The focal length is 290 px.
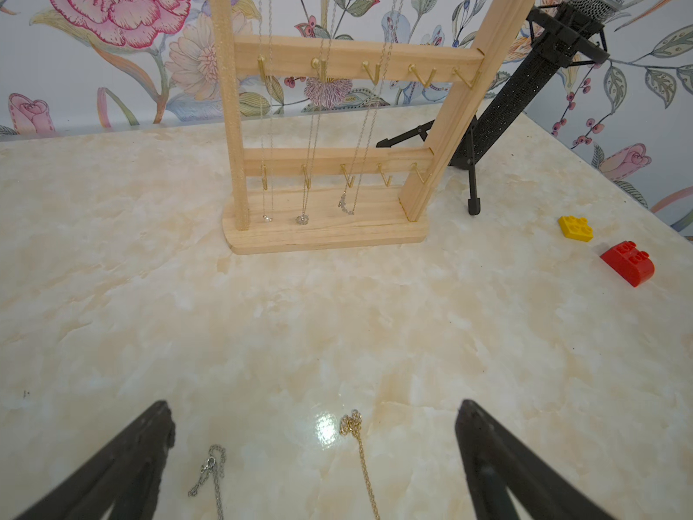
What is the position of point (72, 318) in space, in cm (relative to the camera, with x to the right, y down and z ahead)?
(-24.7, 4.9, 23.7)

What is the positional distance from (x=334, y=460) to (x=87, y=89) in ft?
1.74

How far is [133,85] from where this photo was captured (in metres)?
0.39

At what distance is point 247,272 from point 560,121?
2.385 feet

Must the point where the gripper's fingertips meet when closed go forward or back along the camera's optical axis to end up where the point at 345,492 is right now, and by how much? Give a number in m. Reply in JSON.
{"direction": "forward", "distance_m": 0.121}

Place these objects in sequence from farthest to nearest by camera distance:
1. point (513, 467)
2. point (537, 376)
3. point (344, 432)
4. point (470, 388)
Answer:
point (537, 376) > point (470, 388) > point (344, 432) > point (513, 467)

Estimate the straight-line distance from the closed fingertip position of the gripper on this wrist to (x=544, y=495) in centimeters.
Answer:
5.9

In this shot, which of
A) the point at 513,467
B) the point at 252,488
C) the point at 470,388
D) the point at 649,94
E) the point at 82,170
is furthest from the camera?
the point at 649,94

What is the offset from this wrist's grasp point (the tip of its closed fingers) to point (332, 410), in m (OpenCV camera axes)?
(-0.003, 0.068, 0.150)

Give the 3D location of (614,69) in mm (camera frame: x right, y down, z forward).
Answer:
(479, -323, 575)

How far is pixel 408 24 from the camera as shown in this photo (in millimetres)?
490

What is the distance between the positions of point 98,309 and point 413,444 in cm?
29.7

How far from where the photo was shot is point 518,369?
11.92 inches

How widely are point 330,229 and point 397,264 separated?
0.09 m

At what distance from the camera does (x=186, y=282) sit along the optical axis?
0.28 m

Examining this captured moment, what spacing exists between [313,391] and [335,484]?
62mm

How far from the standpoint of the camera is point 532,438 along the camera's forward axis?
269 mm

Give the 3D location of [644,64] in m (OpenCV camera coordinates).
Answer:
(0.495, -0.308, 0.541)

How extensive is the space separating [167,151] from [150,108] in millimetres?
102

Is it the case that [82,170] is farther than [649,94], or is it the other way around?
[649,94]

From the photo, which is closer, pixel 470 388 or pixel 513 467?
pixel 513 467

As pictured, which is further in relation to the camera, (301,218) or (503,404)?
(301,218)

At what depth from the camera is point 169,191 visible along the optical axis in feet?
1.11

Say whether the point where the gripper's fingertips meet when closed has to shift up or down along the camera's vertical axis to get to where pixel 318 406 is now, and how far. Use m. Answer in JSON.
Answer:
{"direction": "down", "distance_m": 0.065}

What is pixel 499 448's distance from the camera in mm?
80

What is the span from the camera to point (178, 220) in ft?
1.05

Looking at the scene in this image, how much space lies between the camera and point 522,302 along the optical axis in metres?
0.35
